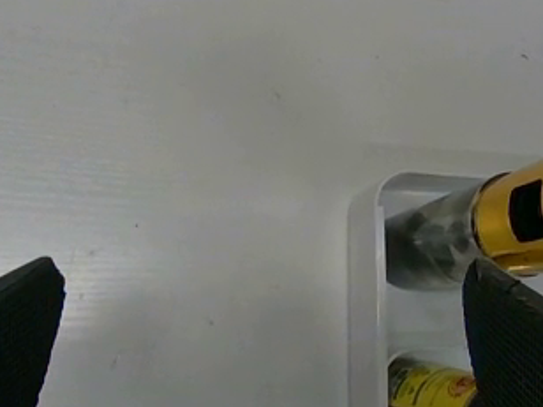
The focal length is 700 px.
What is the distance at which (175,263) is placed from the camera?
350mm

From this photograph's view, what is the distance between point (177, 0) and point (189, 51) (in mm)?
30

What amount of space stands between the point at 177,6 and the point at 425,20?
5.74 inches

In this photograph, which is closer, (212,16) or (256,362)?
(256,362)

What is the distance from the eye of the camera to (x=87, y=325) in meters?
0.34

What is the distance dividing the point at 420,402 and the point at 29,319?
207 mm

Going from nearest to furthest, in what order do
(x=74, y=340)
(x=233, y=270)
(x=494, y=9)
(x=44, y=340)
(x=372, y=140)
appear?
(x=44, y=340), (x=74, y=340), (x=233, y=270), (x=372, y=140), (x=494, y=9)

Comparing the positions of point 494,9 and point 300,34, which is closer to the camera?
point 300,34

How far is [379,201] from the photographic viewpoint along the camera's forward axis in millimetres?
377

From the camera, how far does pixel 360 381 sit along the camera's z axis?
0.34 meters

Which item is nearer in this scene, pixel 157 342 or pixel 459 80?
pixel 157 342

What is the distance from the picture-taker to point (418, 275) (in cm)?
33.9

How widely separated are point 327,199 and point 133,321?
119mm

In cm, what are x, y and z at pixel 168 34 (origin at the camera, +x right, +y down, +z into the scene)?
(-5.5, -9.0, 36.9)

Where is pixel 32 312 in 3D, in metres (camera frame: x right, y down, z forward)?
(-0.045, 0.021, 0.133)

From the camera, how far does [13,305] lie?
0.405 feet

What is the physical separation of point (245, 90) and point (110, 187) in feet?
0.29

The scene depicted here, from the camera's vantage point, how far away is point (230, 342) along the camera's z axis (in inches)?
13.76

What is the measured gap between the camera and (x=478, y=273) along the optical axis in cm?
13.5

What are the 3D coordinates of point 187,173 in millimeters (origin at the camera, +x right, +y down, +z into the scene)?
(-43, -16, 359)

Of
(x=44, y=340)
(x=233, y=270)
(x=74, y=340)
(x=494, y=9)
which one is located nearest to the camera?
(x=44, y=340)

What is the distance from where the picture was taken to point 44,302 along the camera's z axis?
0.14m

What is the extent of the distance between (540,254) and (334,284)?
147 millimetres
